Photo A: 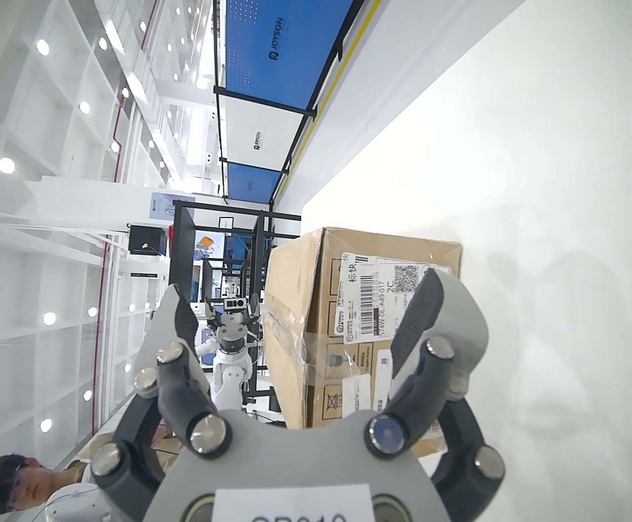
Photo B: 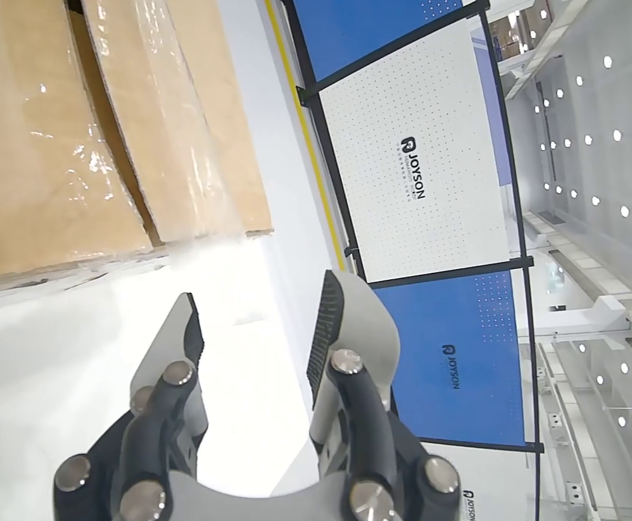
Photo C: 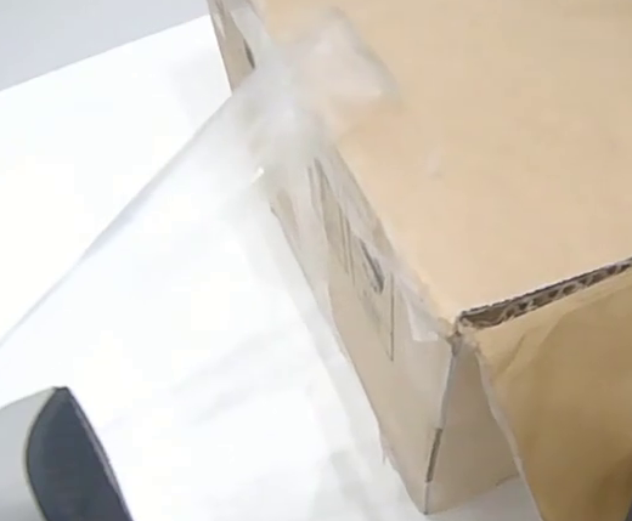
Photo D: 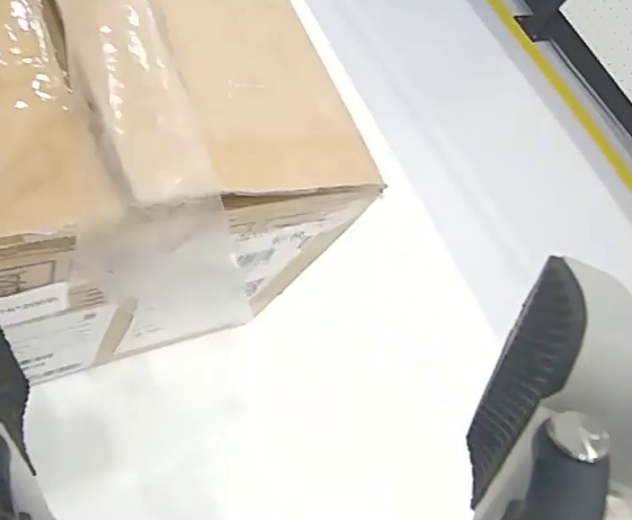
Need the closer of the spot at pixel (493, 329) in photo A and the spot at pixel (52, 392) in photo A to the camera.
In the depth comparison of the spot at pixel (493, 329) in photo A and the spot at pixel (52, 392) in photo A, the closer one is the spot at pixel (493, 329) in photo A.

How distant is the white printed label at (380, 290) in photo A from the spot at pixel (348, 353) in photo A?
A string stretched from the spot at pixel (348, 353) in photo A to the white printed label at (380, 290) in photo A would measure 0.062 m.

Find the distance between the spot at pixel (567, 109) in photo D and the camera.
The spot at pixel (567, 109) in photo D sits 1.987 m from the camera.

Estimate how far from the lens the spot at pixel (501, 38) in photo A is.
The spot at pixel (501, 38) in photo A has a depth from the camera of 0.213 m.

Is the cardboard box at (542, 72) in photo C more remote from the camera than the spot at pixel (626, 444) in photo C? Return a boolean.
True

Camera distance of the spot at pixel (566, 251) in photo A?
The spot at pixel (566, 251) in photo A has a depth from the camera of 0.170 m.

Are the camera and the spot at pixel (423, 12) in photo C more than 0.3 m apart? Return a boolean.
False

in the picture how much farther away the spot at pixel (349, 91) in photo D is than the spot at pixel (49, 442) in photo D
Along the viewing axis, the spot at pixel (349, 91) in photo D lies beyond the spot at pixel (49, 442) in photo D by 0.238 m.

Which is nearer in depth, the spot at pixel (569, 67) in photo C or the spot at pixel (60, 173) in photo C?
Of the spot at pixel (569, 67) in photo C and the spot at pixel (60, 173) in photo C, the shallower in depth is the spot at pixel (569, 67) in photo C.

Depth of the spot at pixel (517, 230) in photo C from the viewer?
The distance between the lens and the spot at pixel (517, 230) in photo C is 0.131 m.

